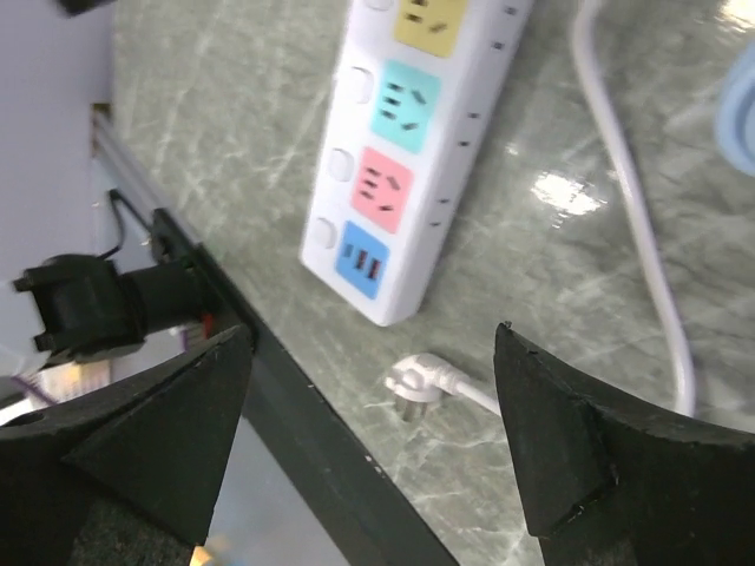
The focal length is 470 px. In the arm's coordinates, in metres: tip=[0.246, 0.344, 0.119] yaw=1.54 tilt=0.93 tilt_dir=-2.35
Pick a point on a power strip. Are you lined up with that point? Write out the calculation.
Power strip: at (422, 65)
Going straight down, the gripper lands at: (531, 273)
Error right in the picture ≈ -0.042 m
Error up in the picture ≈ 0.092 m
Picture right, in the arm's axes = (cos(yaw), sin(yaw)) = (cos(1.54), sin(1.54)) = (0.031, 1.000)
Picture up, in the arm's axes = (-sin(yaw), cos(yaw)) = (-1.000, 0.031)
Move = error right × picture right + error up × picture up = -0.042 × (0.031, 1.000) + 0.092 × (-1.000, 0.031) = (-0.093, -0.039) m
New position = tip + move = (0.246, 0.344) + (-0.093, -0.039) = (0.153, 0.305) m
Distance to move = √((-0.093)² + (-0.039)²) = 0.101 m
Lined up (within 0.02 m)? 0.101 ≥ 0.02, so no
